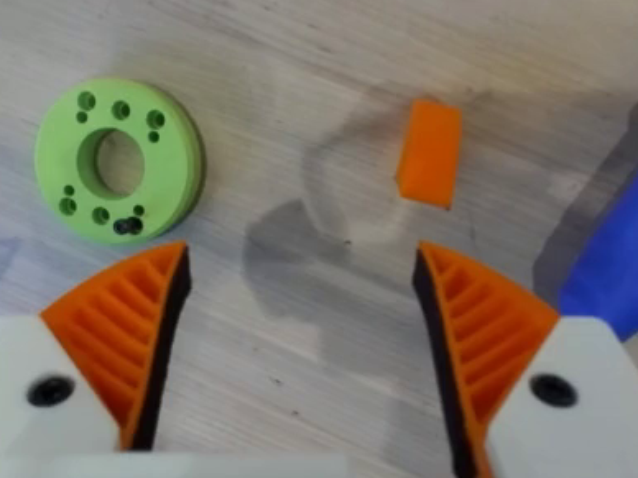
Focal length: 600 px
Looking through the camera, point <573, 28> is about 29.2 cm away.
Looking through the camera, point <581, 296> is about 28.7 cm away.
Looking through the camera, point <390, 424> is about 34.3 cm away.
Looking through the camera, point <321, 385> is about 34.2 cm away.
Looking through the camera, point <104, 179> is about 32.8 cm away.
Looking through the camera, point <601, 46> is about 29.3 cm away.
